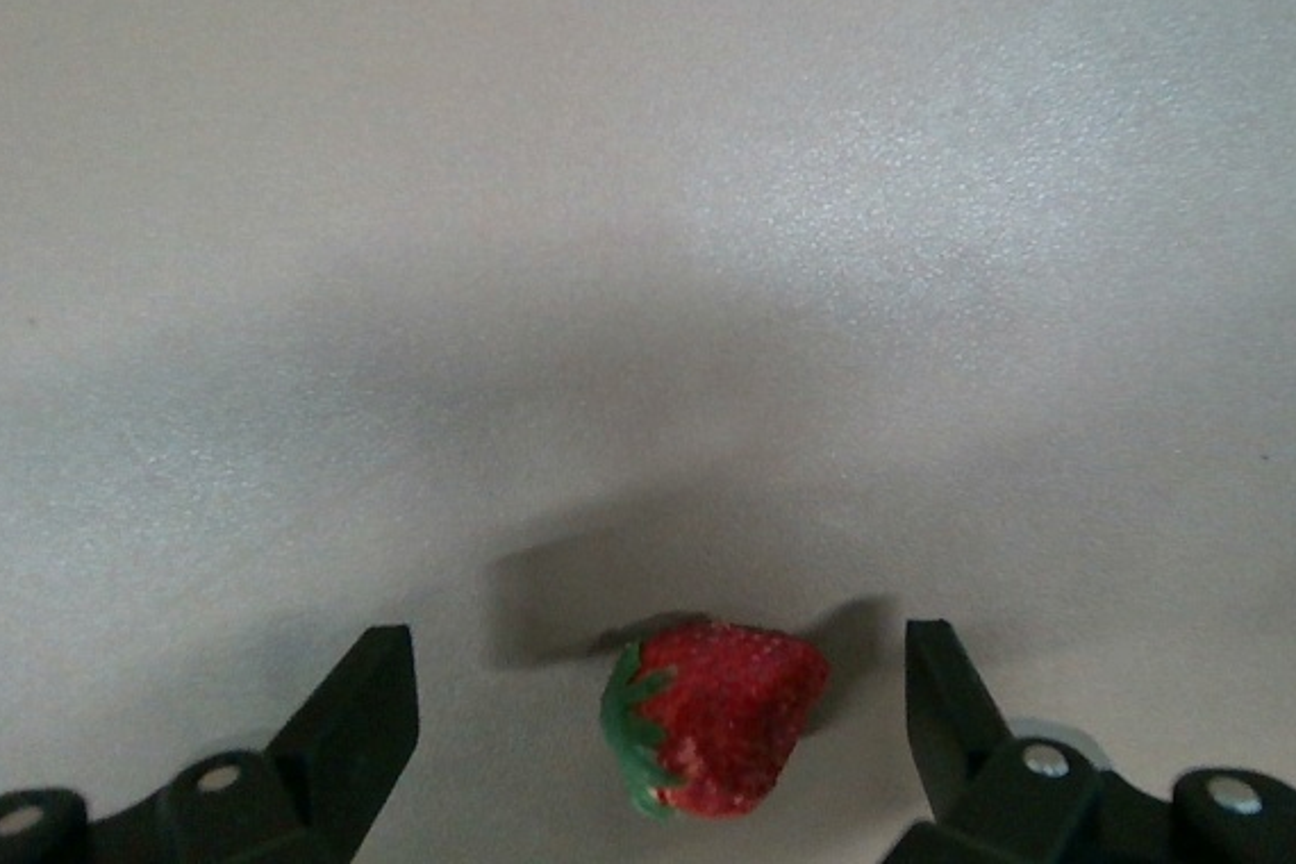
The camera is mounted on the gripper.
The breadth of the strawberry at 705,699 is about 3.4 centimeters.
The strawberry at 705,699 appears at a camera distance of 14.4 centimeters.
